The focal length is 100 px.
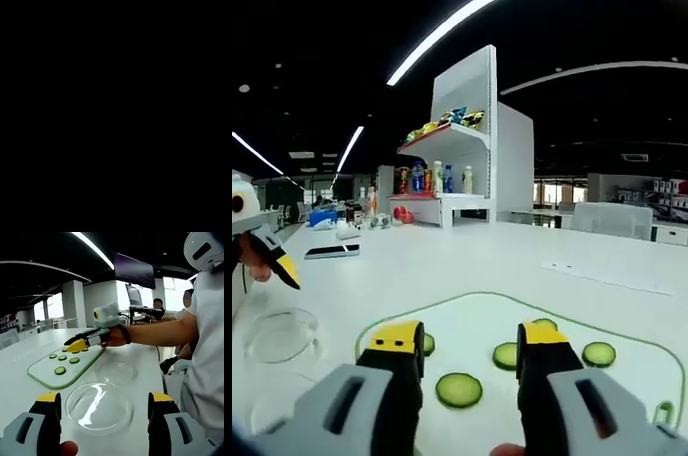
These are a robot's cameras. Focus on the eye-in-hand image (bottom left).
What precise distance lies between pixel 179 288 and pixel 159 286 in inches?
41.08

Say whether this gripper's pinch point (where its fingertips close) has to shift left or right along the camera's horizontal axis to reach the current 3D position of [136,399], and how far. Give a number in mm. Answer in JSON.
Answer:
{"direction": "right", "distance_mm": 58}

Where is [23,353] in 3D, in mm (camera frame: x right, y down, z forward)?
(-472, 50, 369)

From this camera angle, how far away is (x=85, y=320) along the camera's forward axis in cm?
468.2

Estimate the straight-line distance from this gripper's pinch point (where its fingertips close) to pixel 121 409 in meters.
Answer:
0.064

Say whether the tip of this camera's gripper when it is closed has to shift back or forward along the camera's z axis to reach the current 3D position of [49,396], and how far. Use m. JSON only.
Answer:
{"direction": "back", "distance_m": 0.046}

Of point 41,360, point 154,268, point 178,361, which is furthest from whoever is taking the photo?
point 154,268

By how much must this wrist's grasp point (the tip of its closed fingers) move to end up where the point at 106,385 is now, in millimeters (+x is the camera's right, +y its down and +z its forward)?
(1, 36, 74)

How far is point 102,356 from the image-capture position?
0.326 m

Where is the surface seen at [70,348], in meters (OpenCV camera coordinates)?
(-0.105, 0.012, 0.237)

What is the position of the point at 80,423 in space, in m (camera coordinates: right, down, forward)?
(-0.045, 0.121, 0.109)

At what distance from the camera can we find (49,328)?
232.3 cm

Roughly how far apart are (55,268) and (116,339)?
11.615ft

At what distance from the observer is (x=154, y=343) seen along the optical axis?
1.060 feet

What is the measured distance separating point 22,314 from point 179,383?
7788 mm

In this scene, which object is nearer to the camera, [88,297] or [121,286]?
[121,286]

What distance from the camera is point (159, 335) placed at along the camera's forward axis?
0.309 m

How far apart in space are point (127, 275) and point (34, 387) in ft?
3.447

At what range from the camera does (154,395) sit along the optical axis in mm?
88

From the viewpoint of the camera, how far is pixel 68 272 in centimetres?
267.3

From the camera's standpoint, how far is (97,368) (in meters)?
0.259

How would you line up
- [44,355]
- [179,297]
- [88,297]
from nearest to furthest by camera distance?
[44,355], [179,297], [88,297]

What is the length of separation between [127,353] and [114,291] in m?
4.727

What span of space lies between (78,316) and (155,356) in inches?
172.01

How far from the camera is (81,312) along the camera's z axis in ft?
14.183
